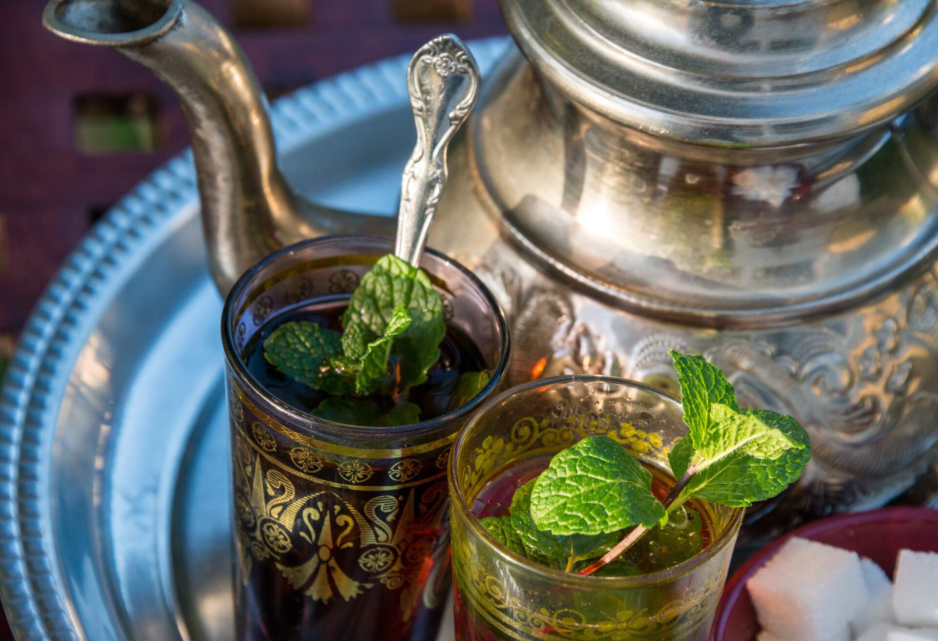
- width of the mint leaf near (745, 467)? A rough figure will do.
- 18 millimeters
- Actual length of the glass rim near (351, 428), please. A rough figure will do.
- 61 millimeters
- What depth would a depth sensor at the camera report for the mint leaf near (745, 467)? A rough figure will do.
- 348 millimeters
